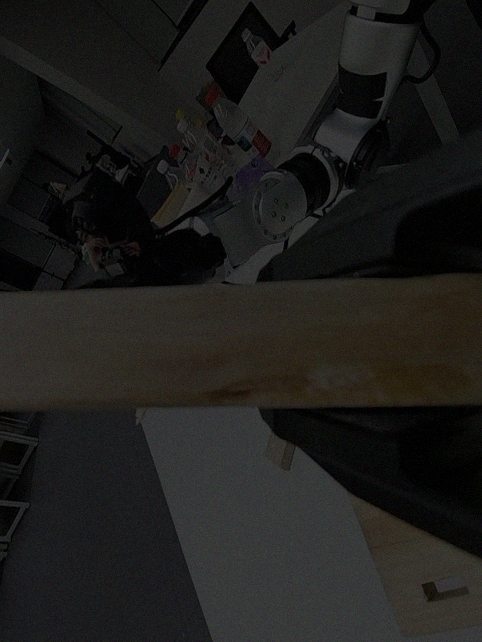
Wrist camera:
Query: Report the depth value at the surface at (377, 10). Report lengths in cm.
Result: 28.5
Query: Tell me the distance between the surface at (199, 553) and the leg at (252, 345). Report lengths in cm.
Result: 57.7
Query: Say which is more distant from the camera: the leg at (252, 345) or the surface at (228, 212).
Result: surface at (228, 212)
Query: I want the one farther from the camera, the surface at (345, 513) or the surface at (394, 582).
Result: surface at (345, 513)
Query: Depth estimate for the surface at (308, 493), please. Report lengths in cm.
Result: 39.9
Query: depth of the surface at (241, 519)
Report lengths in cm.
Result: 46.3
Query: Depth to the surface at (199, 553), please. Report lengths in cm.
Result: 49.6
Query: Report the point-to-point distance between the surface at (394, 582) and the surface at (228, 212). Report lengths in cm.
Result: 36.8
